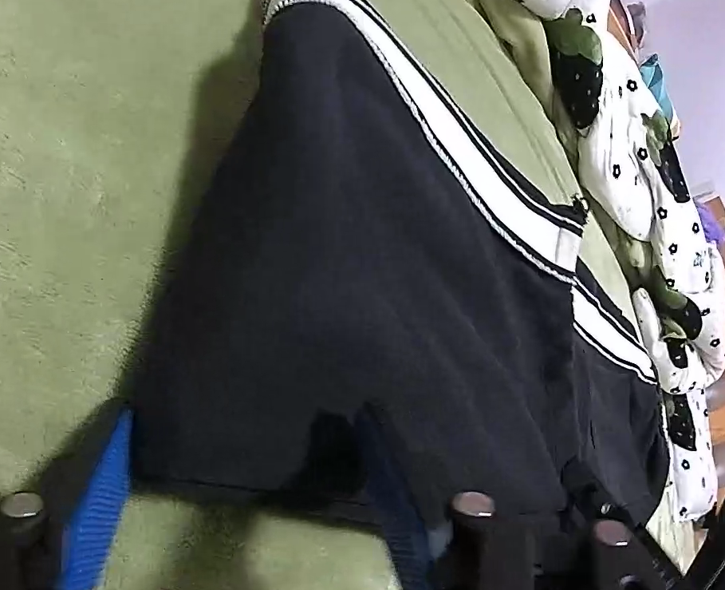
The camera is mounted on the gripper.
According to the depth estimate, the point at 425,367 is 17 cm from the camera.
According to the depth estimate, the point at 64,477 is 7 cm from the camera.
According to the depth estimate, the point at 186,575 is 10 cm from the camera.
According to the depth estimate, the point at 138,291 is 12 cm from the camera.
